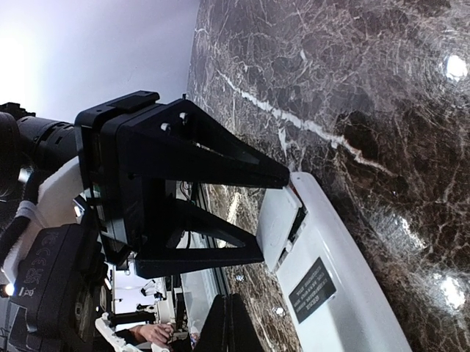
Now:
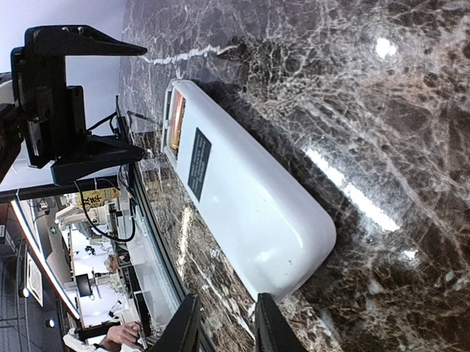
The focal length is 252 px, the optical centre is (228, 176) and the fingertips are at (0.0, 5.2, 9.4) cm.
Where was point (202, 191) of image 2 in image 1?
[307, 318]
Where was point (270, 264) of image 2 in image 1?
out of view
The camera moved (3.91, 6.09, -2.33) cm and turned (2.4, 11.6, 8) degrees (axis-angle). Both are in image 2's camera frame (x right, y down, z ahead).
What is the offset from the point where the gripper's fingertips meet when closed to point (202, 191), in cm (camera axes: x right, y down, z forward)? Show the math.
Same point in image 1: (307, 318)
Lens distortion: too large to triangulate
Estimated depth: about 12.8 cm
Right of the camera = (x - centre x) * depth / focal length = (202 - 228) * 12.8 / 252 = -1.3 cm
Down from the camera = (y - centre y) * depth / focal length = (191 - 176) * 12.8 / 252 = 0.8 cm
Offset = (right, down, depth) - fingertips = (-1.3, 0.8, 12.8) - (0.0, 5.2, 9.4) = (-1.3, -4.4, 3.4) cm
Would closing now pinch that exact spot? no
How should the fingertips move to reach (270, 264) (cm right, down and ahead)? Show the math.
Same point in image 1: out of view, so can't triangulate
Estimated depth: about 8.7 cm
Right of the camera: about 1.5 cm
Down from the camera: about 3.2 cm
Offset = (right, down, depth) - fingertips = (1.5, 3.2, 8.7) - (0.0, 5.2, 9.4) = (1.5, -2.0, -0.7) cm
Would closing now pinch that exact spot? no
